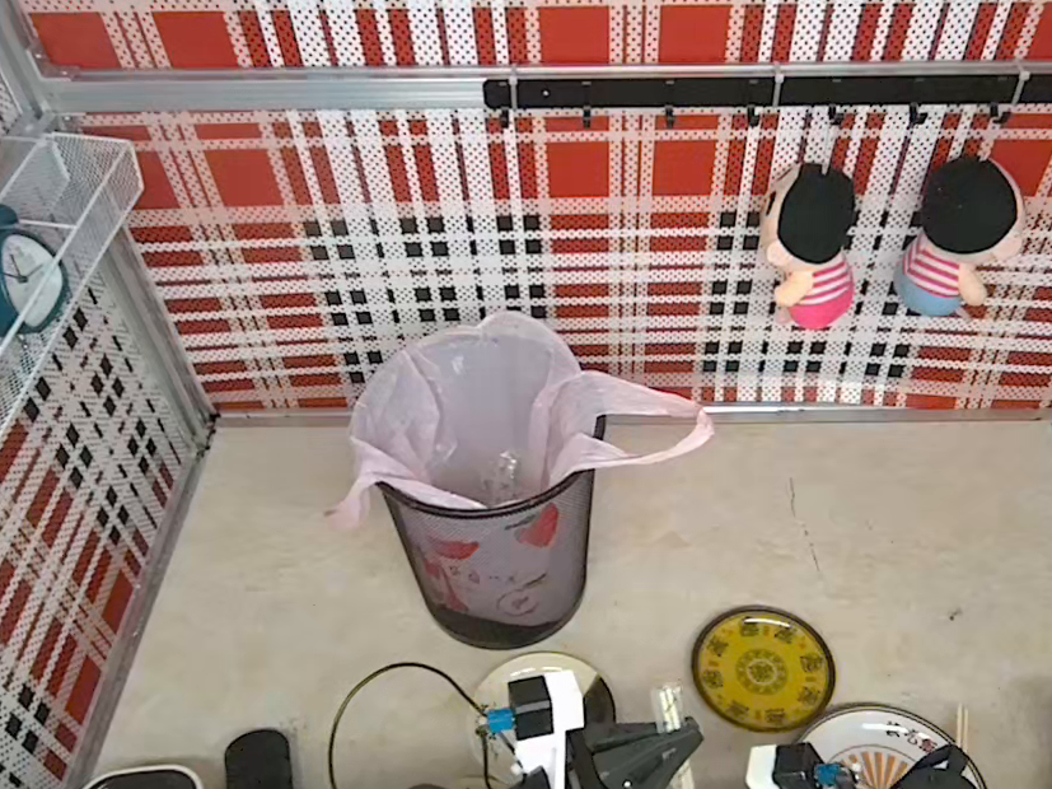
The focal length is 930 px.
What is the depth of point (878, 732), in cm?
93.7
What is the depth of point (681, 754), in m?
0.671
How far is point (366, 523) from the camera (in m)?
0.857
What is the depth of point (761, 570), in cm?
108.1
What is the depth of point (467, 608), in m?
0.953
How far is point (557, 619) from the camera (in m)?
1.020
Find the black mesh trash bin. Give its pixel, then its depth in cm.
(495, 575), 89.1 cm
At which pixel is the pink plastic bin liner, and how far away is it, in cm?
(500, 410), 96.4 cm
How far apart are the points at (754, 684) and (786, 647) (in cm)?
5.8
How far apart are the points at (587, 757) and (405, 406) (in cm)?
42.7
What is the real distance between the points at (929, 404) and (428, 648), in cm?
74.4
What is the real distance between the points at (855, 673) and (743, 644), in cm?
12.1
